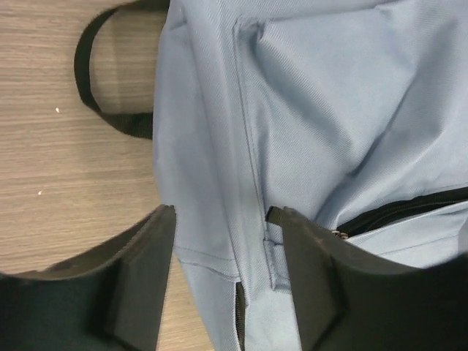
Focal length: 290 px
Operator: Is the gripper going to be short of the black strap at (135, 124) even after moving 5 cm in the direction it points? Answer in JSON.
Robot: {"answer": true}
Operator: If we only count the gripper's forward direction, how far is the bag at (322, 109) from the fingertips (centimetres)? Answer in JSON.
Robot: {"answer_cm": 6.1}
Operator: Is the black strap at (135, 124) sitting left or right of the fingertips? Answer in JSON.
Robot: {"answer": "left"}
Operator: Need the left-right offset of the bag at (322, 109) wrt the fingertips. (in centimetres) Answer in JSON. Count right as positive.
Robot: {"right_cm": 5.7}
